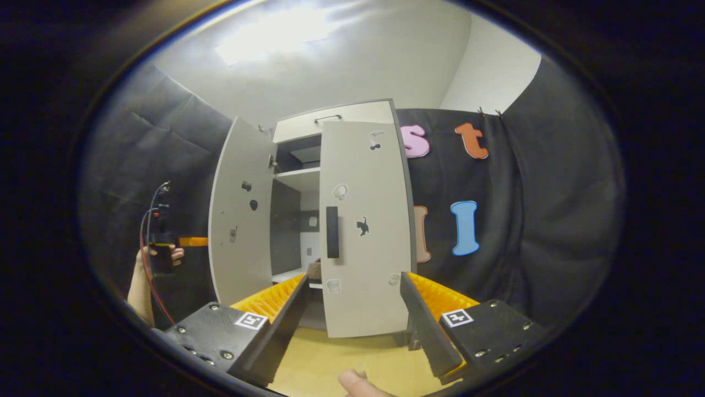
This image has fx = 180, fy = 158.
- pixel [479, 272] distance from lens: 724 millimeters
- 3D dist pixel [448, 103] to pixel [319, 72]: 1605 millimeters
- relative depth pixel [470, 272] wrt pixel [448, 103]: -946 millimeters
